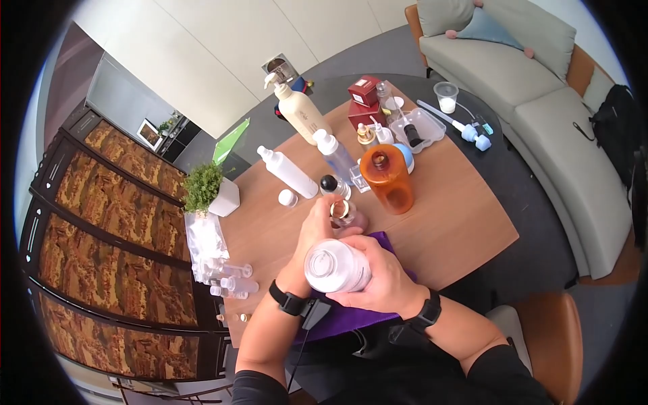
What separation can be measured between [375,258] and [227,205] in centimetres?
54.1

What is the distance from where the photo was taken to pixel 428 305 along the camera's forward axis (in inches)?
9.98

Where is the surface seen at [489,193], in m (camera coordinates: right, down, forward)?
(0.299, -0.011, 0.313)

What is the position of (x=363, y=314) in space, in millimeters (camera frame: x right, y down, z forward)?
(55, 206, 329)

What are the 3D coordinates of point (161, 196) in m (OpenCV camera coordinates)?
(-1.291, -0.027, 1.167)

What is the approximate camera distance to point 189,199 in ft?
1.659

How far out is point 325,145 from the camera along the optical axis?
360 millimetres

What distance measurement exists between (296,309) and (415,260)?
0.222m

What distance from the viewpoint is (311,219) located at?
1.112 feet

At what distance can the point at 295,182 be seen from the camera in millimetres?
446

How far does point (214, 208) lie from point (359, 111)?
54.0 centimetres

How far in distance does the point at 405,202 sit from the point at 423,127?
0.179 meters

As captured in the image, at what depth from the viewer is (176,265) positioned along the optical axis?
109.0cm

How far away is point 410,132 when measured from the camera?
16.33 inches

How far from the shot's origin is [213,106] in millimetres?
2057

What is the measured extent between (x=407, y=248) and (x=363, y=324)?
0.540 ft

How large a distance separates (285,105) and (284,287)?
0.382 metres

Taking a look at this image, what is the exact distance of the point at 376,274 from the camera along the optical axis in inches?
9.83
